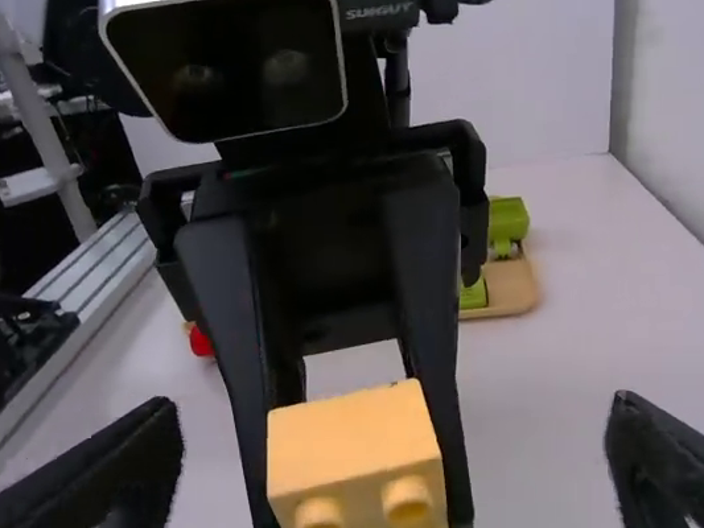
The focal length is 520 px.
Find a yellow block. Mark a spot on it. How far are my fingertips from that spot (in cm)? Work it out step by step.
Where the fingertips would meet: at (392, 422), depth ≈ 9.5 cm
Yellow block: at (357, 457), depth ≈ 9.4 cm
Ahead = object depth - fingertip depth = 9.4 - 9.5 = -0.1 cm
Right of the fingertips ≈ -0.6 cm
Down from the fingertips ≈ 0.6 cm
Total distance = √(ahead² + right² + down²) = √((-0.1)² + (-0.6)² + 0.6²) = 0.9 cm
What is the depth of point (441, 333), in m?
0.117
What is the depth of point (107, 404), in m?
0.479
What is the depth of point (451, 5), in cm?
11.6
